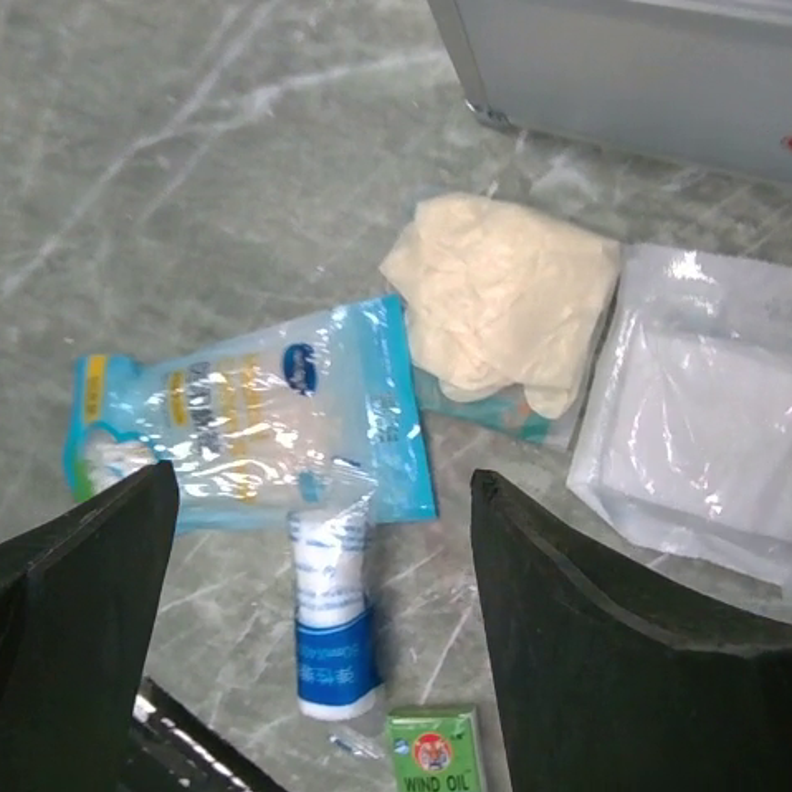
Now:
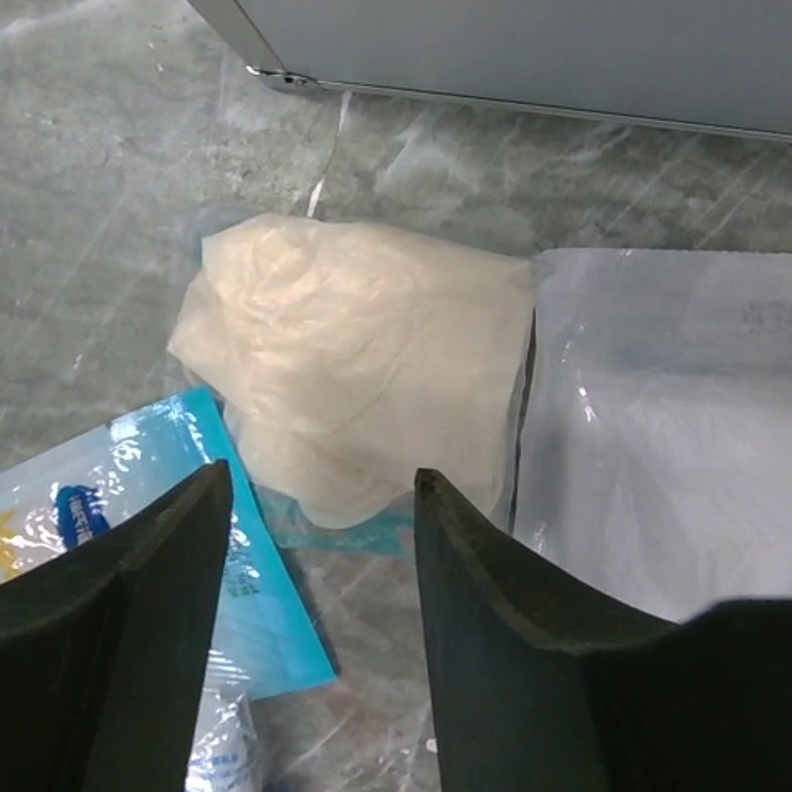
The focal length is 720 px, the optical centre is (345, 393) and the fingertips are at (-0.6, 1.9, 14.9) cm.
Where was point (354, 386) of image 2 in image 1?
[490, 304]
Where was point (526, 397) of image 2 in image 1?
[605, 335]
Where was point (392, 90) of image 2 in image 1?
[553, 130]
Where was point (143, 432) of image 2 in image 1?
[350, 317]
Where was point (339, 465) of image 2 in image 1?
[471, 357]
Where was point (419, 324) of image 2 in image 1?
[539, 270]
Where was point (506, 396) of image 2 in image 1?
[590, 327]
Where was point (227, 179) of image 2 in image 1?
[439, 172]
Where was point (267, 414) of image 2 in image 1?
[431, 316]
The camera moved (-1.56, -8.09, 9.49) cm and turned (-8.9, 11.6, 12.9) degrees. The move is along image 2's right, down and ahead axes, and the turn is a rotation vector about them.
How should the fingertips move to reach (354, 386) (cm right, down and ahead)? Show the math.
In image 1: (490, 304)
Lens distortion: small
Corrected for the turn = (490, 304) rotated by (8.9, -11.6, -12.9) degrees = (309, 176)
Shift in y = 176 - 386 = -210 px
Pixels from centre = 176 - 393 = -217 px
Depth = (focal length * move down - pixels from centre * move ahead) / shift = (720 * (-8.09) - (-217) * 9.49) / (-210) = (-5824.8 - (-2059.33)) / (-210) = -3765.47 / (-210) = 17.9 cm
Right of the camera = (x - centre x) * depth / focal length = (354 - 345) * 17.9 / 720 = 0.2 cm
Down from the camera = (y - centre y) * depth / focal length = (386 - 393) * 17.9 / 720 = -0.2 cm
From the fingertips = (right, down, depth) - fingertips = (0.2, -0.2, 17.9) - (-0.6, 1.9, 14.9) = (0.8, -2.1, 3.0) cm
Between the fingers? no
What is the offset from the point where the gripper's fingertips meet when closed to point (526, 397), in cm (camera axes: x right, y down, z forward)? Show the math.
In image 1: (605, 335)
Lens distortion: small
Corrected for the turn = (605, 335) rotated by (8.9, -11.6, -12.9) degrees = (424, 186)
Shift in y = 186 - 397 = -211 px
Pixels from centre = 186 - 393 = -207 px
Depth = (focal length * move down - pixels from centre * move ahead) / shift = (720 * (-8.09) - (-207) * 9.49) / (-211) = (-5824.8 - (-1964.43)) / (-211) = -3860.37 / (-211) = 18.3 cm
Right of the camera = (x - centre x) * depth / focal length = (526 - 345) * 18.3 / 720 = 4.6 cm
Down from the camera = (y - centre y) * depth / focal length = (397 - 393) * 18.3 / 720 = 0.1 cm
From the fingertips = (right, down, depth) - fingertips = (4.6, 0.1, 18.3) - (-0.6, 1.9, 14.9) = (5.2, -1.8, 3.4) cm
Between the fingers? no
